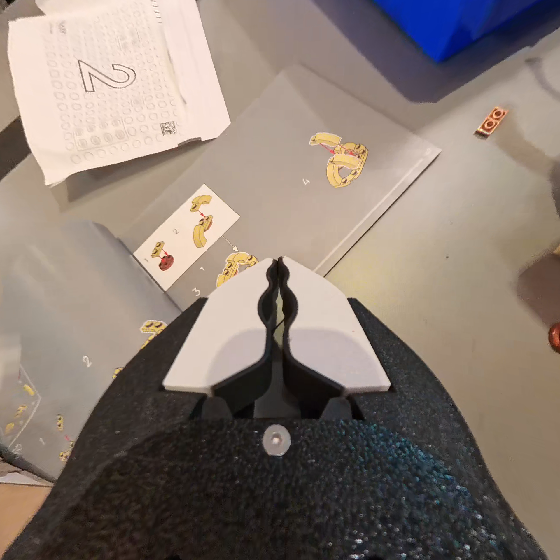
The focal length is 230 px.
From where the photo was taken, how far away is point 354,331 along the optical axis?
80 millimetres

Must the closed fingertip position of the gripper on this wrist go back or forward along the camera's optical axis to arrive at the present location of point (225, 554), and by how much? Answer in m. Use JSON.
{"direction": "back", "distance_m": 0.107}

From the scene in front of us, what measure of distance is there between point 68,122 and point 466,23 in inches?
10.24

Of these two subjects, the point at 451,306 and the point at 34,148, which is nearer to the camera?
the point at 451,306

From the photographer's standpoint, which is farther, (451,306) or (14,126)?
(14,126)

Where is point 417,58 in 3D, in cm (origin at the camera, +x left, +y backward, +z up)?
(-9.3, -15.9, 15.0)

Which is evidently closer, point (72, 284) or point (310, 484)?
point (310, 484)

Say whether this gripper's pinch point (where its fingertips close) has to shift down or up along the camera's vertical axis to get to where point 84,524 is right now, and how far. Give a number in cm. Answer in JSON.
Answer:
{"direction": "down", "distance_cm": 5.1}

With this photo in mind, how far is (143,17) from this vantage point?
0.204 metres

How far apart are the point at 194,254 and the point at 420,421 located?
14.5 cm

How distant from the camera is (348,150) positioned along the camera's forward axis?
0.153 m

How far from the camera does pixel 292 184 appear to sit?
0.156 m

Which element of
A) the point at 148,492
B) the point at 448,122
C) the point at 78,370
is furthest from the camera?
the point at 448,122

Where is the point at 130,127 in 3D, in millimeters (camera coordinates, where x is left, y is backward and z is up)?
(112, -176, 115)

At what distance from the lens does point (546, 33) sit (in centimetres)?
14.7

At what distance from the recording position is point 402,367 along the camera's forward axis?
0.224ft

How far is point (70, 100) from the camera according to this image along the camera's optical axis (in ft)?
0.584

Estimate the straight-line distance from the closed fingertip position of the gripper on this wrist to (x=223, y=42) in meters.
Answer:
0.195

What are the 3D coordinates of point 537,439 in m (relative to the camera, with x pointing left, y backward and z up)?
(-0.121, -0.111, -0.076)

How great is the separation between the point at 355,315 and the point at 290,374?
3.3cm

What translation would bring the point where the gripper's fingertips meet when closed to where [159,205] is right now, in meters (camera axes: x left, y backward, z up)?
(0.085, -0.026, 0.043)

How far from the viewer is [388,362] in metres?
0.070

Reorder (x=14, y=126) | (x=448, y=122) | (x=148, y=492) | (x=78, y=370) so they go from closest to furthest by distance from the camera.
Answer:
(x=148, y=492) < (x=78, y=370) < (x=448, y=122) < (x=14, y=126)

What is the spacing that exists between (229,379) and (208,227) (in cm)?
11.9

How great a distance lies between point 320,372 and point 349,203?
0.113 meters

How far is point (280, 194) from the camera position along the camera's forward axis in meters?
0.156

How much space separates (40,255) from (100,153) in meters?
0.089
